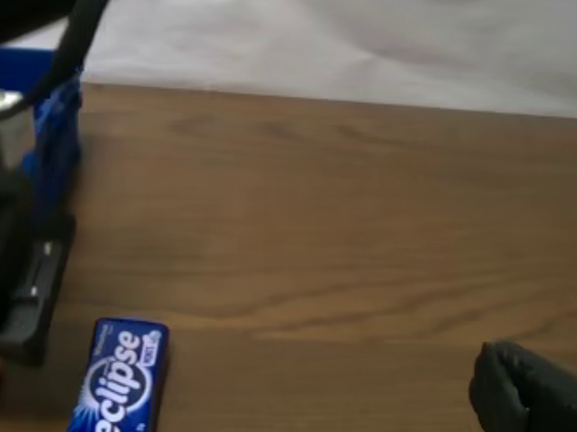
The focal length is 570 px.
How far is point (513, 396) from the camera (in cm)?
8.1
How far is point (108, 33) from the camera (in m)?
0.589
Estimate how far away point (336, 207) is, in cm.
43.9
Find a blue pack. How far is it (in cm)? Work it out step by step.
Pixel: (117, 391)
Opposite edges: (78, 393), (159, 403)
Apparent span = sqrt((159 - 78)**2 + (403 - 393)**2) = 82 px
Physical span ~ 3.6 cm
Distance = focal length * physical span / apparent span = 570 * 3.6 / 82 = 25.0 cm
